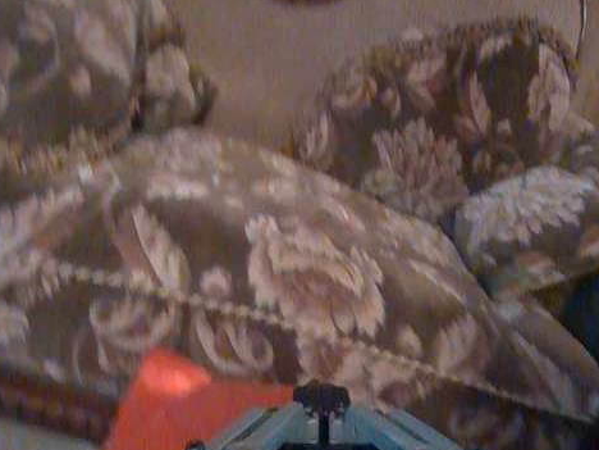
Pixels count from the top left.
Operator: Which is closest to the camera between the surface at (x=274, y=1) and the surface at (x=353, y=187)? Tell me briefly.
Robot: The surface at (x=353, y=187) is the nearer one.
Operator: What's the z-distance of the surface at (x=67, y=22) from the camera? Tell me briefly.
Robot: Around 30.0 inches.
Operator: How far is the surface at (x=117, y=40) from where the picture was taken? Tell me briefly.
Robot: Around 34.5 inches.
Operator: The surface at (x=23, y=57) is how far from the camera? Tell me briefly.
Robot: Close to 27.1 inches.
